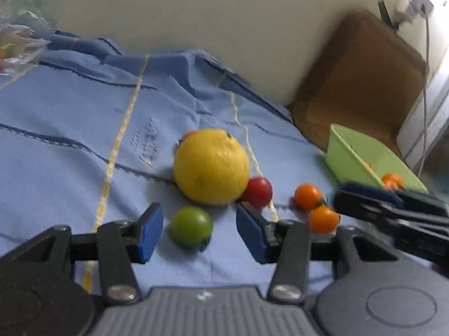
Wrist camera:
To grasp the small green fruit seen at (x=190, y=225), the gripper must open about 30 mm.
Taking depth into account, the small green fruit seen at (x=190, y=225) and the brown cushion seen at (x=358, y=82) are 506 mm apart.
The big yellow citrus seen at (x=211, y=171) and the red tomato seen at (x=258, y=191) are 60 mm apart.
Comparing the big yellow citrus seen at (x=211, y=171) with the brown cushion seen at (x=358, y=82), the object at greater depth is the brown cushion.
